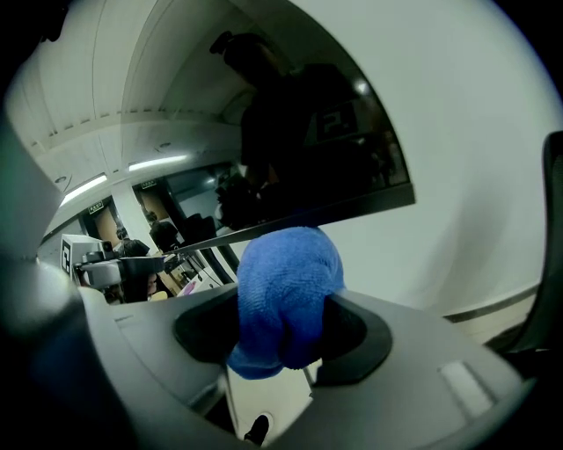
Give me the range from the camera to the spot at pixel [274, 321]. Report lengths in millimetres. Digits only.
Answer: 62
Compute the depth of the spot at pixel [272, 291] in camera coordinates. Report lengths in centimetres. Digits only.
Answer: 6.4
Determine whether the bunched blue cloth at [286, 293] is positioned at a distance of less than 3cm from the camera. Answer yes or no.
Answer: no
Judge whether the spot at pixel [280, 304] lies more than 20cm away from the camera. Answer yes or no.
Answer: no
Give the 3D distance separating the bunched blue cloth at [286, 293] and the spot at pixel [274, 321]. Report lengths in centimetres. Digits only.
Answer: 1.7
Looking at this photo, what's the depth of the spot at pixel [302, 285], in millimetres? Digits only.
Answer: 64
